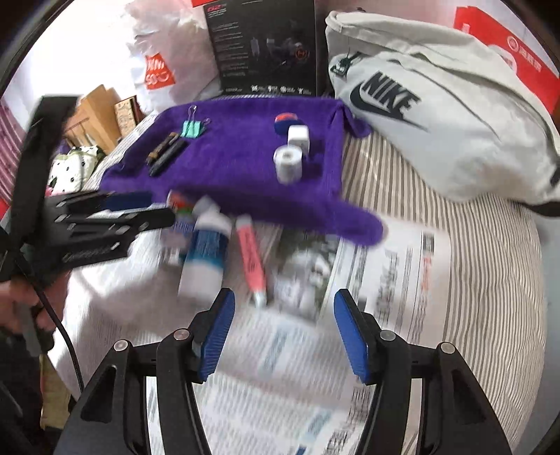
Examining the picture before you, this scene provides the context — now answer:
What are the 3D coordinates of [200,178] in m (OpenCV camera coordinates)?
(-0.107, -0.076, 0.252)

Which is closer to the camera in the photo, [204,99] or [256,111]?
[256,111]

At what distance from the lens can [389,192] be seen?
0.23 m

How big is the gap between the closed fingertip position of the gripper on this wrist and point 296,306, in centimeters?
4.9

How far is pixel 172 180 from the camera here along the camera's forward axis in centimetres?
25.9

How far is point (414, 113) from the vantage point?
18.5 cm

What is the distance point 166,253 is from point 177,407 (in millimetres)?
199

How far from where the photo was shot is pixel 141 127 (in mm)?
389

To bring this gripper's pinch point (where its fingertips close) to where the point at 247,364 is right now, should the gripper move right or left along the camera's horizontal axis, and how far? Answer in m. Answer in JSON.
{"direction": "left", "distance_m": 0.030}

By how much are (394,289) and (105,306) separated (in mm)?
302

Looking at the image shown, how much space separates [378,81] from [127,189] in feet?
1.21

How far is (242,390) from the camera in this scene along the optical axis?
0.13 meters

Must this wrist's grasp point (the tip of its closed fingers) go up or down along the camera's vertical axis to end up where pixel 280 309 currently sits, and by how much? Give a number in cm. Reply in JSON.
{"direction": "down", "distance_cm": 2.3}

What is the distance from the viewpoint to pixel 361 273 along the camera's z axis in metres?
0.18

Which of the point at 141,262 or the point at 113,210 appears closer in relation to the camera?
the point at 113,210

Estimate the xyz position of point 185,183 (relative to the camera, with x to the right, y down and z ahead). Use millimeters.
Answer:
(-104, -57, 204)

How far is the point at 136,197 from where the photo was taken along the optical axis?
18.2 centimetres

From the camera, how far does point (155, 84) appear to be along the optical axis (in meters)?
0.30

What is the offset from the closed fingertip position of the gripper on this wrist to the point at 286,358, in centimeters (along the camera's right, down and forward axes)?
(0.1, 5.7, 2.1)

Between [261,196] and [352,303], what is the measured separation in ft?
0.41

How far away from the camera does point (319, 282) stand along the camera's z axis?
0.18 meters

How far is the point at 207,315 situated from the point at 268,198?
12.2cm

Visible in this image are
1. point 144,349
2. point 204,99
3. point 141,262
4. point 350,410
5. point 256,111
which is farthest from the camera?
point 204,99

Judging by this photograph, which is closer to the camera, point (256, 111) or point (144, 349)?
point (144, 349)

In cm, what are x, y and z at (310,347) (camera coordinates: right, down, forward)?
(2.0, 8.6, 15.4)

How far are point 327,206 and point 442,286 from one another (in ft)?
0.44

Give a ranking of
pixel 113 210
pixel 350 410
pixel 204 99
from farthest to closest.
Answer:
pixel 204 99 → pixel 113 210 → pixel 350 410
